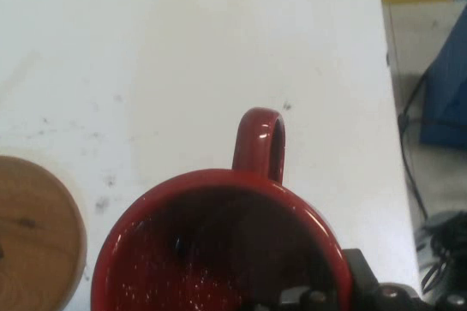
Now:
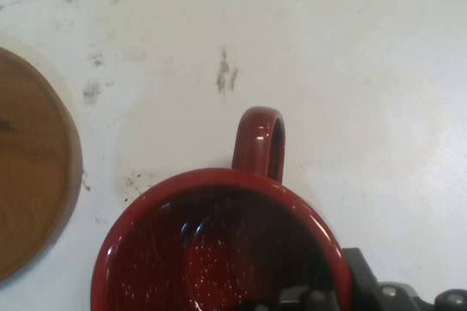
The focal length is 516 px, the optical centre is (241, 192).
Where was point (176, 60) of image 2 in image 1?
hidden
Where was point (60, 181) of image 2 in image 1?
[68, 270]
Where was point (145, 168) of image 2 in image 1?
hidden
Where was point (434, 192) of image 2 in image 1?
out of view
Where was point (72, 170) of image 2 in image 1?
[78, 263]
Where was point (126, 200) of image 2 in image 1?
hidden
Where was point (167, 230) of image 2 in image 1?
moved
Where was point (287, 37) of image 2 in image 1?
hidden
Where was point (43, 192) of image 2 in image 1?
[53, 278]
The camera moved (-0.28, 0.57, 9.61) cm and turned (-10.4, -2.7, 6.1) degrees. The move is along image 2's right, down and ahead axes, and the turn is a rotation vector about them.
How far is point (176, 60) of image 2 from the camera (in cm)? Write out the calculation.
In image 1: hidden, so can't triangulate
Depth: about 30.8 cm
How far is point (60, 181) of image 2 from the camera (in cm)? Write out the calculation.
In image 1: (68, 270)
Lens distortion: small
Without the rotation = (68, 270) rotated by (10.4, 2.7, -6.1) degrees = (101, 192)
Shift in x = 101 - 60 = 41 px
Pixels from centre = 101 - 241 = -140 px
Depth = (focal length * move right - pixels from centre * move ahead) / shift = (516 * (-0.28) - (-140) * 9.61) / 41 = (-144.48 - (-1345.4)) / 41 = 1200.92 / 41 = 29.3 cm
